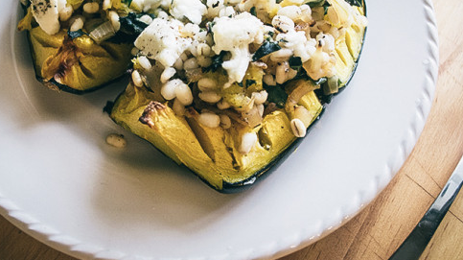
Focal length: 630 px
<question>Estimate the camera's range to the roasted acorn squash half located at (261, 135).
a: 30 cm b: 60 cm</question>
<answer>a: 30 cm</answer>
